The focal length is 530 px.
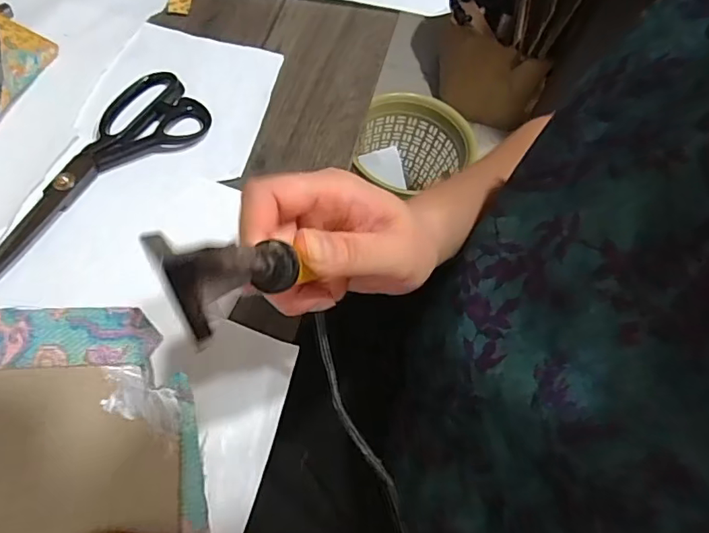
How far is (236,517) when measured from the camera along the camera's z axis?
30.7 cm

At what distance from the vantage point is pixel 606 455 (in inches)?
8.68

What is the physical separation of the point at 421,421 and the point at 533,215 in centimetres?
14.9

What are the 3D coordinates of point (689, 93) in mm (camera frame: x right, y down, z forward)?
(148, -78, 247)

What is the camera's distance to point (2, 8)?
44.0cm

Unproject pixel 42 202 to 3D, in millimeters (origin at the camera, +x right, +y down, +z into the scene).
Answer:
(-223, -45, 357)

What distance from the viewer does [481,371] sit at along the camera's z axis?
11.16 inches

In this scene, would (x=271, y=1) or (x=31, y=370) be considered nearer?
(x=31, y=370)

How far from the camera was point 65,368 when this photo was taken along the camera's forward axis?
0.428ft

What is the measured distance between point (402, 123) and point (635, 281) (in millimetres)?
940

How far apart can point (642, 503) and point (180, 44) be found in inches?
17.97

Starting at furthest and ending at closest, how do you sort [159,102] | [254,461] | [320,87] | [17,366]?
[320,87], [159,102], [254,461], [17,366]

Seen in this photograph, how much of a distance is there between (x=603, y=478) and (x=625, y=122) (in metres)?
0.163

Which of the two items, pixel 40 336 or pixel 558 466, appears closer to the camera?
pixel 40 336

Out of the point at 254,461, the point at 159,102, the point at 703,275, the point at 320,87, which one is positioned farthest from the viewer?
the point at 320,87

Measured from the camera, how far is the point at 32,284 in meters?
0.340

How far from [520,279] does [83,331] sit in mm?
221

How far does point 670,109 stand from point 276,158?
26.8 centimetres

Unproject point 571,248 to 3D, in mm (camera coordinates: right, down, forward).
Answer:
(105, -10, 271)

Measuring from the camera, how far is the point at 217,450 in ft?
1.057

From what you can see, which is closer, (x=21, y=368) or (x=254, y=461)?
(x=21, y=368)

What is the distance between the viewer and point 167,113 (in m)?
0.412

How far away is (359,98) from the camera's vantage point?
0.459 meters
